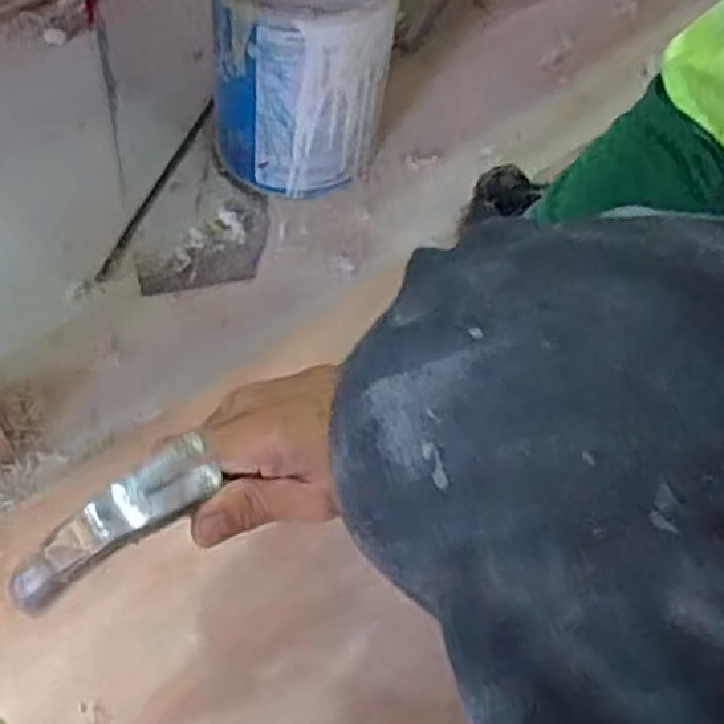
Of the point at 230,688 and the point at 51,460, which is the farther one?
the point at 51,460

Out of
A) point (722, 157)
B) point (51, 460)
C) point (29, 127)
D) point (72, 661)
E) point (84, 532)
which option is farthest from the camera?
point (29, 127)

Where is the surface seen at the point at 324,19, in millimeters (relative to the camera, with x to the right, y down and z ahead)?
(-32, -276, 708)

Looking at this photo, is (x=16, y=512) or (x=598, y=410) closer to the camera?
(x=598, y=410)

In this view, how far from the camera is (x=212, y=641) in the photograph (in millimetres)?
610

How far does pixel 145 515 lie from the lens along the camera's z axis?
1.154ft

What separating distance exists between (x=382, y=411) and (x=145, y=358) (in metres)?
0.53

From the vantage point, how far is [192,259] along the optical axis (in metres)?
0.81

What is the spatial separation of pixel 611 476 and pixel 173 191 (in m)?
0.70

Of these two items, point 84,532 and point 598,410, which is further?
point 84,532

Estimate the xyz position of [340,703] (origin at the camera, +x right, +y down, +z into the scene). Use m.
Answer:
(-0.016, 0.235, 0.596)

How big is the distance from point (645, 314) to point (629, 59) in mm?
881

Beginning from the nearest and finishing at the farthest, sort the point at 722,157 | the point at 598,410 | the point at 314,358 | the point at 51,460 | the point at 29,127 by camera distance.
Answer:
the point at 598,410 < the point at 722,157 < the point at 51,460 < the point at 314,358 < the point at 29,127

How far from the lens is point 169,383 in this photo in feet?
2.41

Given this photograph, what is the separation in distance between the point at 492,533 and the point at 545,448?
1.04 inches

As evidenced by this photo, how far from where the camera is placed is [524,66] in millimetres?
1007

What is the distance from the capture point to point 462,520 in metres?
0.24

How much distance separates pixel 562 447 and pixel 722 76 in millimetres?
298

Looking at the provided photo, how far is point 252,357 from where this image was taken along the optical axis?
0.76m

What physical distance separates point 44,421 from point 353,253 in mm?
322

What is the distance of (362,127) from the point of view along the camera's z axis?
832 mm

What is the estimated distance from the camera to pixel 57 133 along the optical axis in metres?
0.88

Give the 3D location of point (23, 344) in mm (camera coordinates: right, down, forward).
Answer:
(-298, -16, 736)
